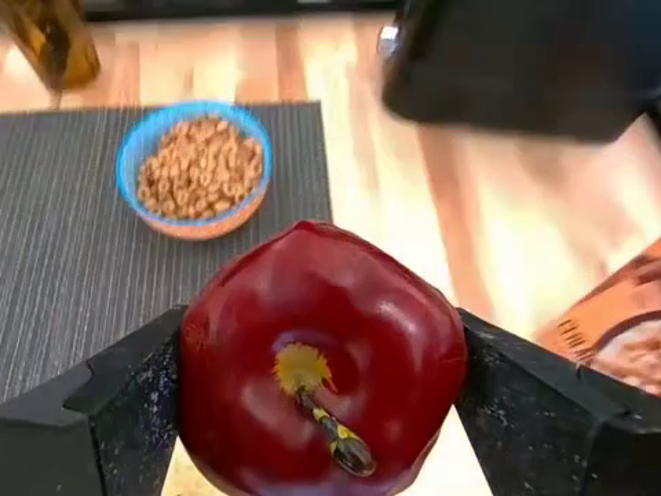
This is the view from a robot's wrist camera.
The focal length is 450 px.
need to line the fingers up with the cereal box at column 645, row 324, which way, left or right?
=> Right, no doubt.
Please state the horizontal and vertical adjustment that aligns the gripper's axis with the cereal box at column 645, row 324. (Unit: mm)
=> You'd move 211 millimeters to the right and 78 millimeters down.
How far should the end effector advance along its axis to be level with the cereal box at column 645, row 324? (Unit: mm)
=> Roughly 137 millimeters ahead of the tips.
